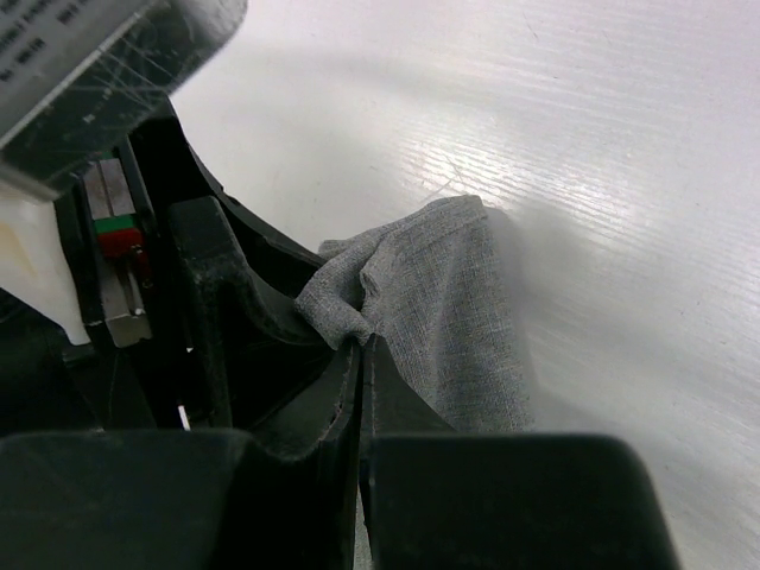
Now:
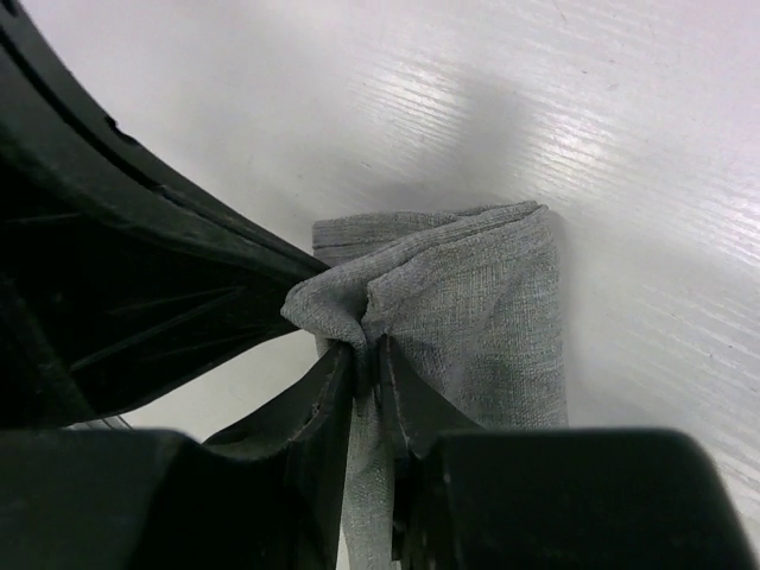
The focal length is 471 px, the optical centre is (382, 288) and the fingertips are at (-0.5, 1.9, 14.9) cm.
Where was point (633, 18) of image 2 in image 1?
[592, 31]
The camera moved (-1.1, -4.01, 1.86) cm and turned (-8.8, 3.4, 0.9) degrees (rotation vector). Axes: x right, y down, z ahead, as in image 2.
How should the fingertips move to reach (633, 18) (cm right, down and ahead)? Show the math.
In image 1: (592, 31)
Lens distortion: small
Corrected for the turn = (592, 31) rotated by (8.8, -3.4, -0.9) degrees = (574, -67)
Parallax in y = -67 - 18 = -85 px
Pixels from centre = -67 - 288 = -355 px
Depth = (focal length * move down - pixels from centre * move ahead) / parallax = (471 * (-4.01) - (-355) * 1.86) / (-85) = (-1888.71 - (-660.3)) / (-85) = -1228.41 / (-85) = 14.5 cm
Right of the camera ~ 7.9 cm
Down from the camera ~ -8.4 cm
Offset = (right, down, depth) - fingertips = (7.9, -8.4, 14.5) - (-0.5, 1.9, 14.9) = (8.4, -10.3, -0.4) cm
Between the fingers? no
